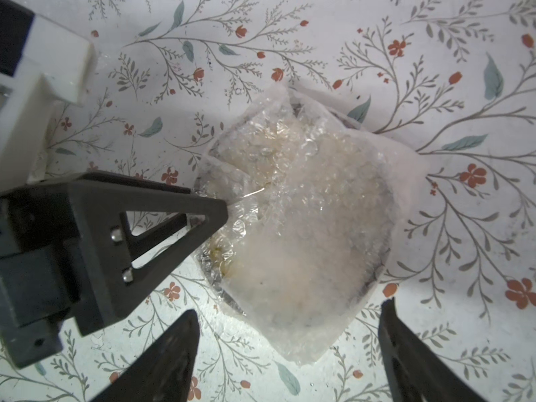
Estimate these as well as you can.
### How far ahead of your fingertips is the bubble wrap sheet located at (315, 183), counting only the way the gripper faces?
8.0cm

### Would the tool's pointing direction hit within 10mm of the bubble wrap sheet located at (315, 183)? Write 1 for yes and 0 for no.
0

